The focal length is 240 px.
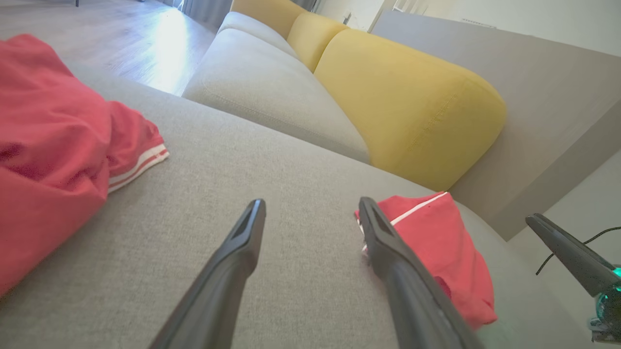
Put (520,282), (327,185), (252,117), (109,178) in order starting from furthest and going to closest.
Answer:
(252,117) → (520,282) → (327,185) → (109,178)

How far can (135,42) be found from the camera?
1.423 metres

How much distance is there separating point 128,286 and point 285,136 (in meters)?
0.336

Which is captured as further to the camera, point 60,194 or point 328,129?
point 328,129

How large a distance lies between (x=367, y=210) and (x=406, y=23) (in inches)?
66.25

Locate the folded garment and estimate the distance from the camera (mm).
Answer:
(436, 232), 273 mm

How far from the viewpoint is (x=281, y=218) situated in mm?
250

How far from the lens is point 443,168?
0.779m

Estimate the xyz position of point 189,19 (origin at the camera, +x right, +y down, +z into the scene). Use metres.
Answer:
(-1.396, -1.912, 2.661)

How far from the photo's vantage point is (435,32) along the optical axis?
1.152 metres

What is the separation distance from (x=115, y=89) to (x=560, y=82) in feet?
3.509

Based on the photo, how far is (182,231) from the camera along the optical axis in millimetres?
189

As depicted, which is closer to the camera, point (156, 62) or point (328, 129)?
point (328, 129)

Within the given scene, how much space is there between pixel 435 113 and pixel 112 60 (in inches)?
57.80

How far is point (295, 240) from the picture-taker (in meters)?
0.237

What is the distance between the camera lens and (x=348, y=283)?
8.99 inches

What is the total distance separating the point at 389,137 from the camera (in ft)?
2.547

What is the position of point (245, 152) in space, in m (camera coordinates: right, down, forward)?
(-0.086, -0.043, 0.315)
